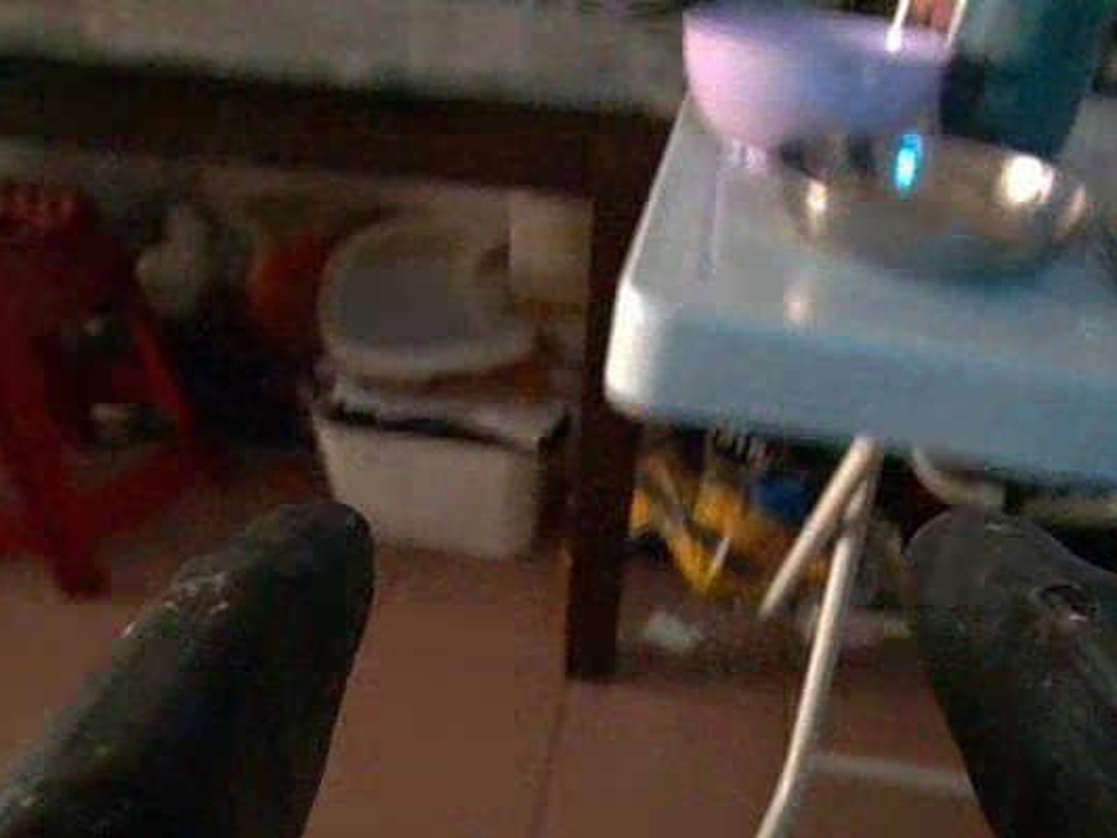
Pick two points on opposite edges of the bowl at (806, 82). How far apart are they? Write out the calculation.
Actual size: about 13.0 cm
Edges: (686, 71), (937, 94)
Size in pixels = sqrt((937 - 686)^2 + (94 - 71)^2) = 252 px
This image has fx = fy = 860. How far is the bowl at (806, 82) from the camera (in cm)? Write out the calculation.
Distance from the camera = focal length * actual size / size in pixels = 860 * 13.0 / 252 = 44.4 cm
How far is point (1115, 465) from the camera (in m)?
0.308
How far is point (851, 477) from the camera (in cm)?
75.9
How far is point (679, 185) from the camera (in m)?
0.446
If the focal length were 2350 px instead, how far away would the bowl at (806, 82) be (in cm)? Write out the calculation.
Distance from the camera = focal length * actual size / size in pixels = 2350 * 13.0 / 252 = 121.2 cm
